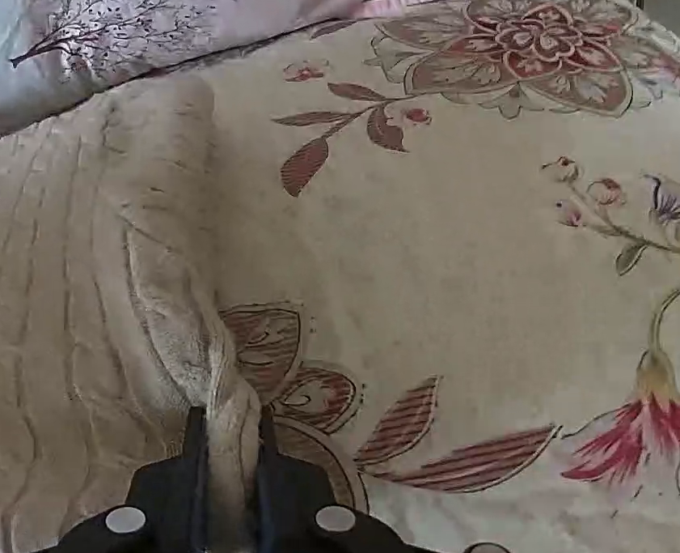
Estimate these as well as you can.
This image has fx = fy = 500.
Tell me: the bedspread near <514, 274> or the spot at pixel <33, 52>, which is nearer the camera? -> bedspread near <514, 274>
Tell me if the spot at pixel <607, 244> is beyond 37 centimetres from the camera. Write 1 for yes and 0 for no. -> 0
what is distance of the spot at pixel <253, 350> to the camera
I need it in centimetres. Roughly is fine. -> 15
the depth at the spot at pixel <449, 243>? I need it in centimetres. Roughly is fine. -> 17
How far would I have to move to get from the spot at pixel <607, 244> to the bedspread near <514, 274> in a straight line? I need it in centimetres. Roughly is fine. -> 4
